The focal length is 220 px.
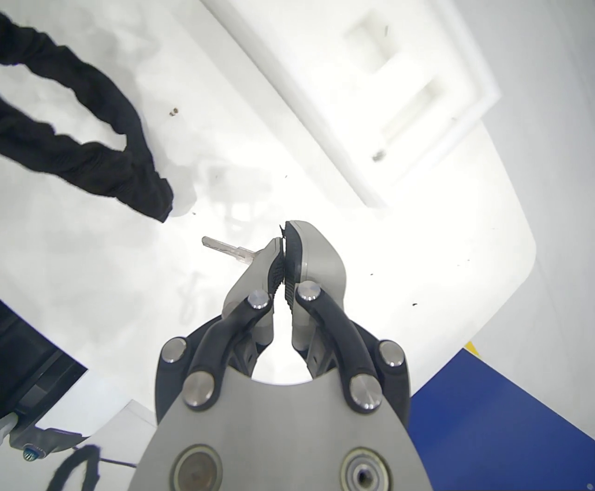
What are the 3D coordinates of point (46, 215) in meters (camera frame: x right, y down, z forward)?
(-0.255, -0.025, 0.226)

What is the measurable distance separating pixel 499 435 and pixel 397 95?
0.494 m

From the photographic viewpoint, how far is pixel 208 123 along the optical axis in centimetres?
23.6

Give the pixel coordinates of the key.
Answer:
(228,250)

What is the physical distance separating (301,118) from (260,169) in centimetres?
7.4

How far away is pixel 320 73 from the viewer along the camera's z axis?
0.214 meters

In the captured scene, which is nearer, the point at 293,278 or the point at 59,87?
the point at 293,278

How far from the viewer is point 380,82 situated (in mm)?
229

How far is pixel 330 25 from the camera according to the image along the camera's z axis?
0.208m

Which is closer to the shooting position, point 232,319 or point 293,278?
point 232,319

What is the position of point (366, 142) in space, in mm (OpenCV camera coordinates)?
(88, -104, 235)

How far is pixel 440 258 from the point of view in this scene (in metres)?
0.321

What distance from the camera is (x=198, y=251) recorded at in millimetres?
261

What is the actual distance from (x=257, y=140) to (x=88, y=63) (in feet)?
0.581

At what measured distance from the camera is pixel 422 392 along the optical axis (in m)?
0.387

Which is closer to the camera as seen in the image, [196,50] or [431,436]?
[196,50]

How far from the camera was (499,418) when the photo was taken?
0.296 metres

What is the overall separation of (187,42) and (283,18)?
0.333ft
